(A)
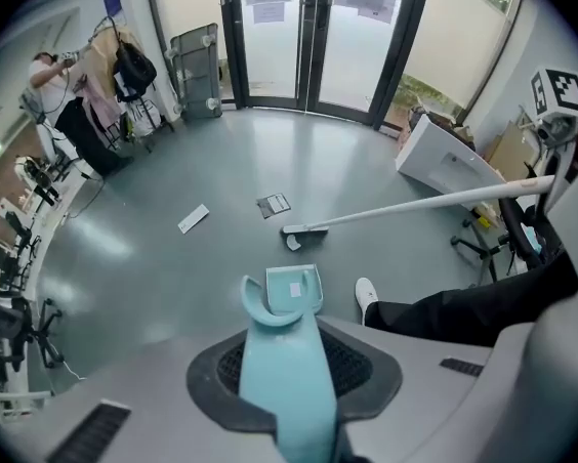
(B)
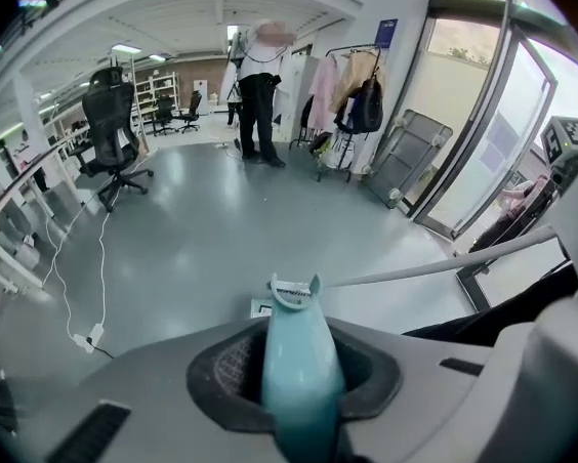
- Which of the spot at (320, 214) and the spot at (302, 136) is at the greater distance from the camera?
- the spot at (302, 136)
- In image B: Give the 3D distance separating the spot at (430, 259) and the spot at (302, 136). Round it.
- approximately 2.62 meters
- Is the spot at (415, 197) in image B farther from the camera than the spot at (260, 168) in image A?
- yes
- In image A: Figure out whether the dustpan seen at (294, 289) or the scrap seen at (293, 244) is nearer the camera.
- the dustpan
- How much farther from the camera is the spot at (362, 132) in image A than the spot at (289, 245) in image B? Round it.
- 0.47 meters
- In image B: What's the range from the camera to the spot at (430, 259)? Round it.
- approximately 1.22 meters
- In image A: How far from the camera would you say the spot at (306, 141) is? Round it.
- approximately 1.33 meters
